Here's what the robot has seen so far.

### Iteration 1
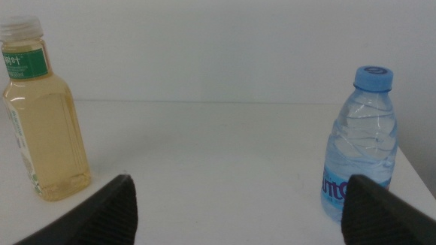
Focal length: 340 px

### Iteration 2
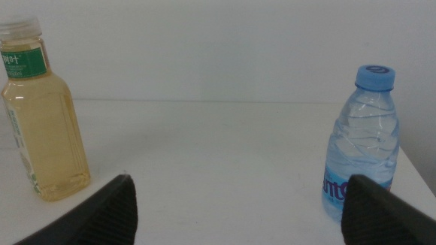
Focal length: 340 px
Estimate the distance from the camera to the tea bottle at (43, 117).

about 35.4 cm

